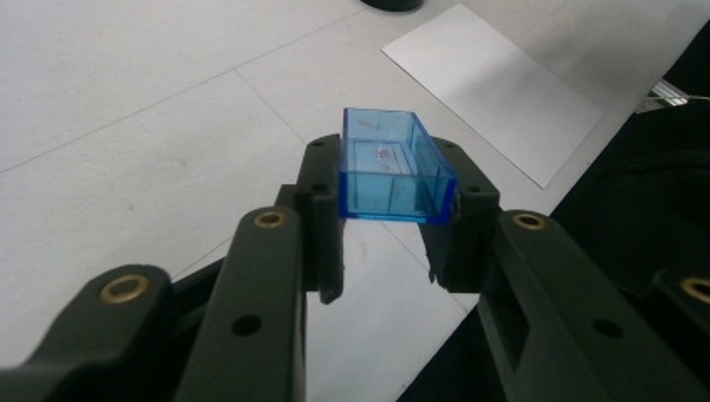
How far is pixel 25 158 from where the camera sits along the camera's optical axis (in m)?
0.176

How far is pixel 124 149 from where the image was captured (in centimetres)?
18.8

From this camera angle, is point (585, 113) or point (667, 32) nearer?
point (585, 113)

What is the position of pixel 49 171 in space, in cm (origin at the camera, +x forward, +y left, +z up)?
(17.5, 14.9, 1.4)

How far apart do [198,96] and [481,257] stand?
19.0 centimetres

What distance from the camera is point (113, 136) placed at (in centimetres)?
19.1

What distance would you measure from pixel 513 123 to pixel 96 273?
10.29 inches

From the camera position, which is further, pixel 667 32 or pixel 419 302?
pixel 667 32

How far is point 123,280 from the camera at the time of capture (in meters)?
0.062

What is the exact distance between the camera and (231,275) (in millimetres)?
63

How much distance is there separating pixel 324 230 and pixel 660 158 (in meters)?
0.285

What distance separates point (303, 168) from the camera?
96mm

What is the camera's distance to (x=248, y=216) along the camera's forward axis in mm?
81

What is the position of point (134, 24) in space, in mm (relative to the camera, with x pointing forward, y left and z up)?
(229, 140, 112)

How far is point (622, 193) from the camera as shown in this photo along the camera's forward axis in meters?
0.249

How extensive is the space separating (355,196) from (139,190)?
0.457ft

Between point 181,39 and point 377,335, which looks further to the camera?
point 181,39

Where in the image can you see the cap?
(394, 171)
